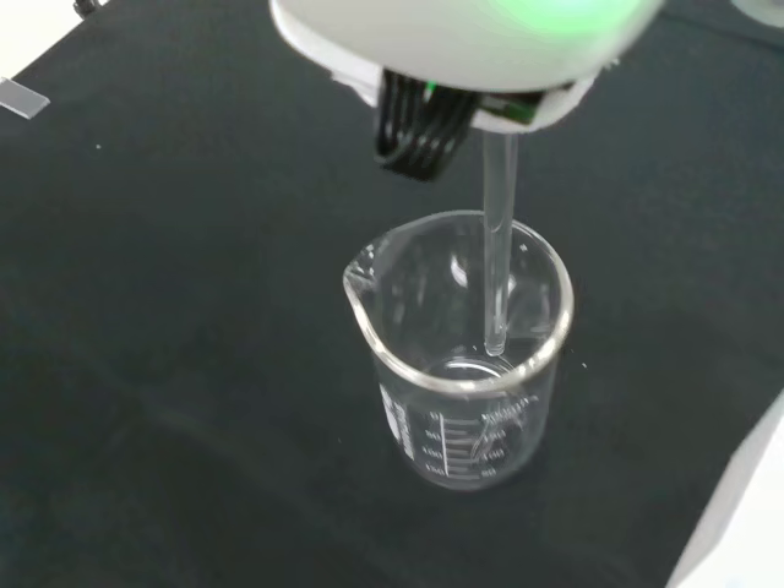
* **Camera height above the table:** 0.29 meters
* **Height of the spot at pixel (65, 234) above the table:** 0.00 meters
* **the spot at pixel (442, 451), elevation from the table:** 0.04 meters
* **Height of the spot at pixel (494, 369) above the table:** 0.02 meters
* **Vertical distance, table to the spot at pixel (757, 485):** 0.08 meters
